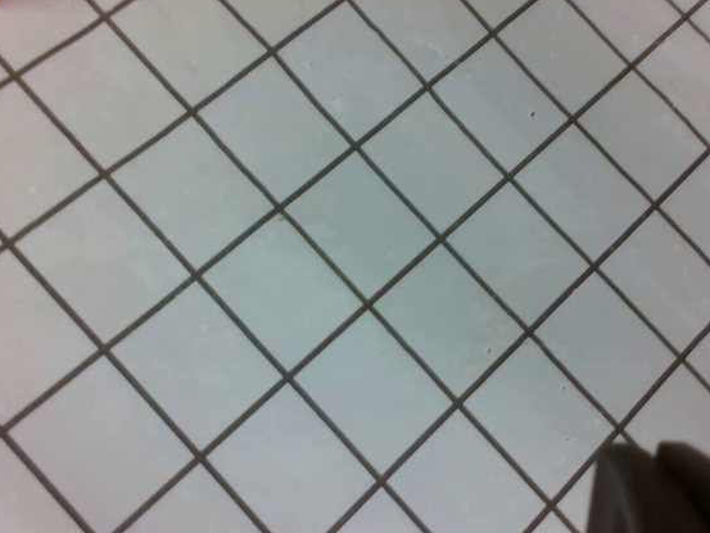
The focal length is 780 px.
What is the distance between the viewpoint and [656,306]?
0.306 m

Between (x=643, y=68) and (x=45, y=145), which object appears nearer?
(x=45, y=145)

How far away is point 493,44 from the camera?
32.2 cm

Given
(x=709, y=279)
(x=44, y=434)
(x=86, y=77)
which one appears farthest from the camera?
(x=709, y=279)

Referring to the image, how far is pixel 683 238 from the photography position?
1.040ft

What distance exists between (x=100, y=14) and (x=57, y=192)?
2.77 inches

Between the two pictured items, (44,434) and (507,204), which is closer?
(44,434)

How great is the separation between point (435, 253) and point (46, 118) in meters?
0.147

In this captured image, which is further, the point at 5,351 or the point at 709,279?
the point at 709,279

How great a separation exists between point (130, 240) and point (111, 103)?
0.170ft

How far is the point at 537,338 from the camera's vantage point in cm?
29.3

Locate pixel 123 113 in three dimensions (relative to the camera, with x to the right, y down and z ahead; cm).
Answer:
(-8.3, -5.5, 28.2)

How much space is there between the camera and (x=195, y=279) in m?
0.271

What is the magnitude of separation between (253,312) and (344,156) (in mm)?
70

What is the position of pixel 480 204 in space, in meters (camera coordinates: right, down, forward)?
(0.048, -0.024, 0.302)

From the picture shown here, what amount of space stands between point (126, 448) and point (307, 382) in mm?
64

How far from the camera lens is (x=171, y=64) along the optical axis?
0.291m

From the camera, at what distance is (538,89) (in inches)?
12.65

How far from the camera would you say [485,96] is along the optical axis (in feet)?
1.035

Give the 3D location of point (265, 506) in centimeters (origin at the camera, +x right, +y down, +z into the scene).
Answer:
(-3.0, 8.0, 25.6)

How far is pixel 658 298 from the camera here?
307 millimetres

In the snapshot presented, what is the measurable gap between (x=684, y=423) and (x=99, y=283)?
0.721ft

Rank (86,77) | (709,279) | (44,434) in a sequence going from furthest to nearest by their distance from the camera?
1. (709,279)
2. (86,77)
3. (44,434)
